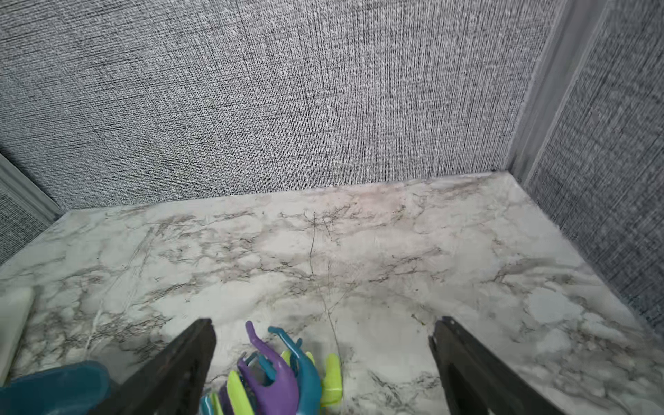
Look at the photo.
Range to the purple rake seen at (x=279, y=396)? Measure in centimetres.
approx. 23.9 cm
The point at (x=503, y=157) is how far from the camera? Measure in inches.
approx. 18.7 in
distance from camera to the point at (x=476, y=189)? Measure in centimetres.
approx. 45.4 cm
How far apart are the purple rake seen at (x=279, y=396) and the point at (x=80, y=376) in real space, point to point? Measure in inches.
approx. 9.3 in
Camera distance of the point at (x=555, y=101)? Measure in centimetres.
approx. 38.3 cm
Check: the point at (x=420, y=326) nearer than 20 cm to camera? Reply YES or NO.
NO
